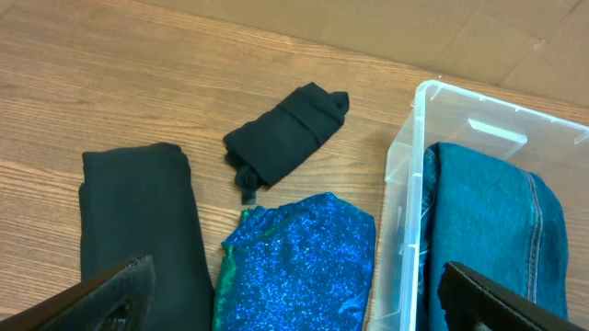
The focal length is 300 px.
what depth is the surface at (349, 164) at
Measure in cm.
approx. 47.6 cm
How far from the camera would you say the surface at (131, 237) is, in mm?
approx. 324 mm
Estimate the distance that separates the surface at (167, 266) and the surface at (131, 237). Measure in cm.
approx. 5.3 cm
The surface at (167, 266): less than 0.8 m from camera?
yes
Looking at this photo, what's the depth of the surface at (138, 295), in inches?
approx. 3.4 in
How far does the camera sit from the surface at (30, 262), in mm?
approx. 345 mm
